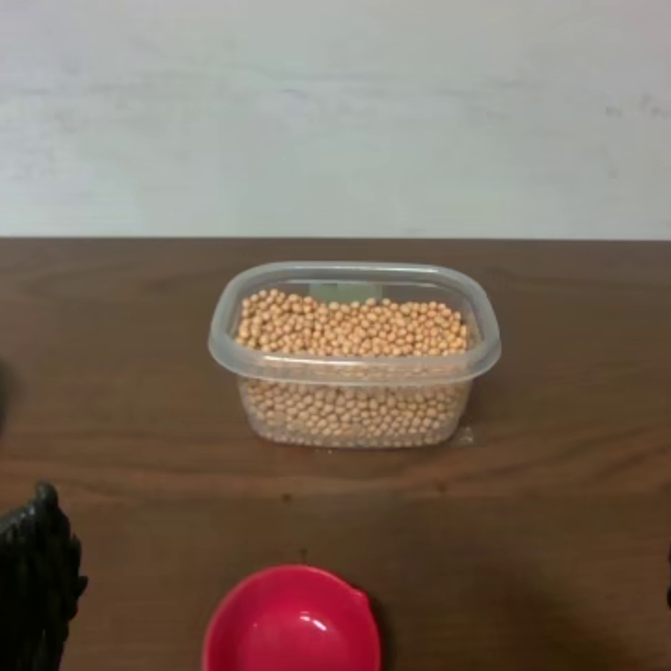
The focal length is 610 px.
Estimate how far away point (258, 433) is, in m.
0.356
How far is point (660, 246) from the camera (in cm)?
61.0
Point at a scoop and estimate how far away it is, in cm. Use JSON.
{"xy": [289, 623], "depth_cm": 23.9}
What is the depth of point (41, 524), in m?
0.089
